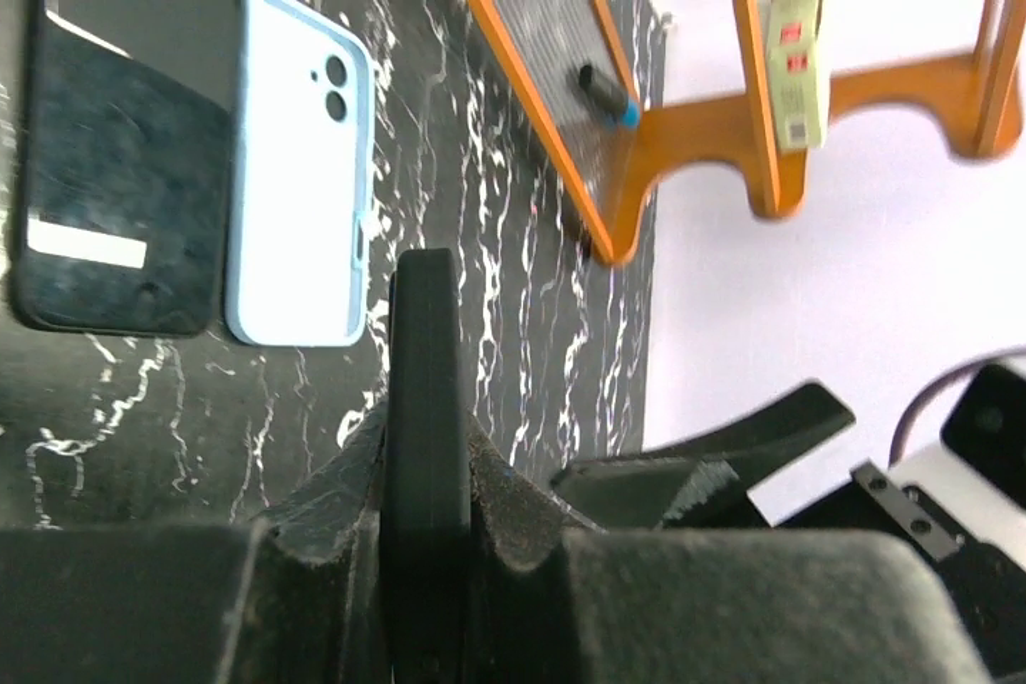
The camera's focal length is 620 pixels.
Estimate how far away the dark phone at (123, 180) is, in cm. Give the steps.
True size: about 9.6 cm
Edge pixels: (113, 332), (131, 60)
Size in pixels = sqrt((131 - 113)^2 + (332 - 60)^2) = 273 px
Distance = focal length * true size / size in pixels = 620 * 9.6 / 273 = 21.8 cm
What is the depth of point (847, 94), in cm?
52.0
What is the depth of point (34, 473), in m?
0.199
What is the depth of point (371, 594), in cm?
7.8
